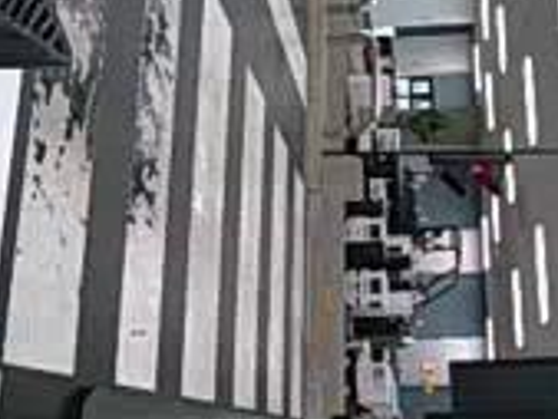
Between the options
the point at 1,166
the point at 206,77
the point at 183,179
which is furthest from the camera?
the point at 206,77

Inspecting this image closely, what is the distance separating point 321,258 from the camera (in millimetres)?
7629

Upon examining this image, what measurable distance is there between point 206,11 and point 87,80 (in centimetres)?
156.8

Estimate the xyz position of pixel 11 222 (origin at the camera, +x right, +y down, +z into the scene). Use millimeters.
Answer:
(-726, 40, 2022)

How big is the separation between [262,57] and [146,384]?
301.5cm

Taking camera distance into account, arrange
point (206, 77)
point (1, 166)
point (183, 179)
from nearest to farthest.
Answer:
1. point (1, 166)
2. point (183, 179)
3. point (206, 77)

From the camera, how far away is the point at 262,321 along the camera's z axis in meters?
5.010

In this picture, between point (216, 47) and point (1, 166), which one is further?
point (216, 47)

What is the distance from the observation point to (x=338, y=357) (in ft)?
24.760

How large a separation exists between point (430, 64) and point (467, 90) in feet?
1.973

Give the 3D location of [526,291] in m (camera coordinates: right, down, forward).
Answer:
(2.864, 0.952, 8.027)

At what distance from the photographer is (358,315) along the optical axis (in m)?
9.142

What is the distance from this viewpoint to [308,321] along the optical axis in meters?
7.339

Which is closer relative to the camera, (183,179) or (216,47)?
(183,179)

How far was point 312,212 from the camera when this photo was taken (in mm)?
7532

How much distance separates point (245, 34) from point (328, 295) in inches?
137.69

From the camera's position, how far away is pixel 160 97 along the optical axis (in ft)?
10.499

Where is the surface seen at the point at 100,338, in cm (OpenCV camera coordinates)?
(-61.5, 45.3, 252.6)

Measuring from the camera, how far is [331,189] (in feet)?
24.478

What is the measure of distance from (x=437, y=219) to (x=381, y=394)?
242.6 cm

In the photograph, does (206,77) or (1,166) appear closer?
(1,166)

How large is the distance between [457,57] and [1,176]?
9.286 m

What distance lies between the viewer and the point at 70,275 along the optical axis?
233.5 cm
